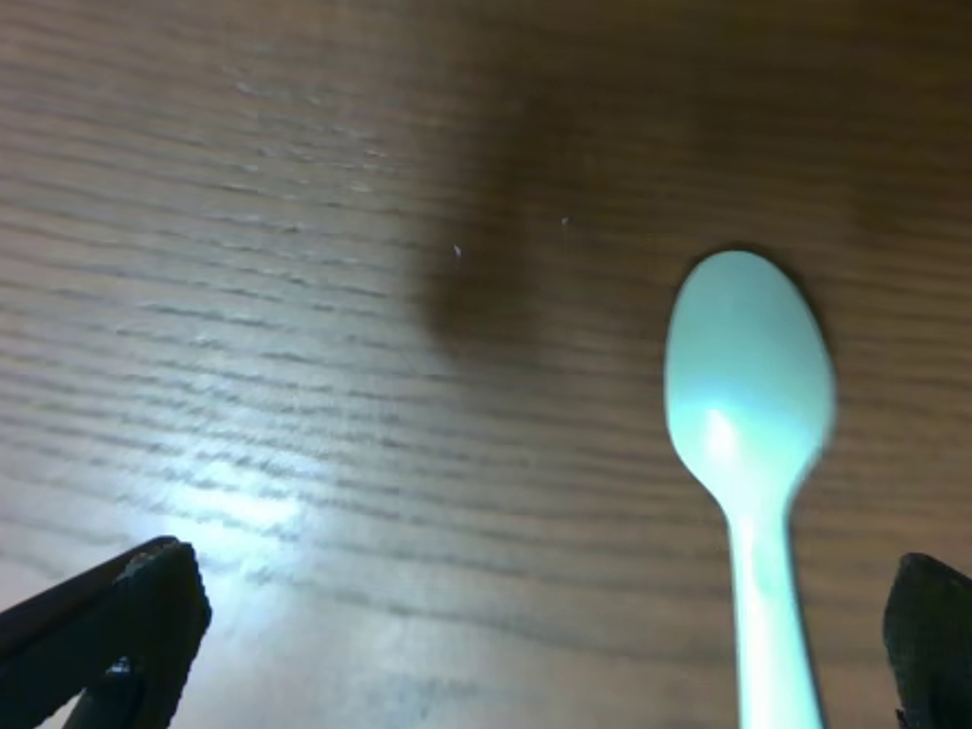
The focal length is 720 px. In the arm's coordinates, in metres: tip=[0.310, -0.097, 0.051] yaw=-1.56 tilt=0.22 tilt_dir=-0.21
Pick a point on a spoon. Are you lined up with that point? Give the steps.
Spoon: at (748, 371)
Where the gripper would land: (520, 447)
Gap right in the image: about 0.046 m
Gap up in the image: about 0.019 m
Image right, in the arm's axes = (cos(yaw), sin(yaw)) = (cos(-1.56), sin(-1.56)) = (0.011, -1.000)
Image up, in the arm's axes = (-sin(yaw), cos(yaw)) = (1.000, 0.011)
Move = gap right * image right + gap up * image up = 0.046 * (0.011, -1.000) + 0.019 * (1.000, 0.011) = (0.020, -0.046) m
Target = tip + move = (0.310, -0.097) + (0.020, -0.046) = (0.330, -0.143) m
Distance to move = sqrt(0.020^2 + (-0.046)^2) = 0.050 m
Lined up (within 0.02 m)? 0.050 >= 0.02, so no
